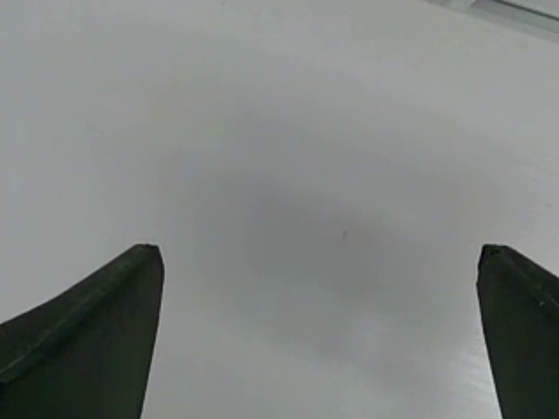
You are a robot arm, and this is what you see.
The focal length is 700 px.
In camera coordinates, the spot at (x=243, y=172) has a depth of 0.404 m.
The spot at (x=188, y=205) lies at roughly 0.410 m from the camera.
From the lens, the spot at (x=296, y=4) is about 0.406 m away.
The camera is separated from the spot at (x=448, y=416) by 0.369 m.
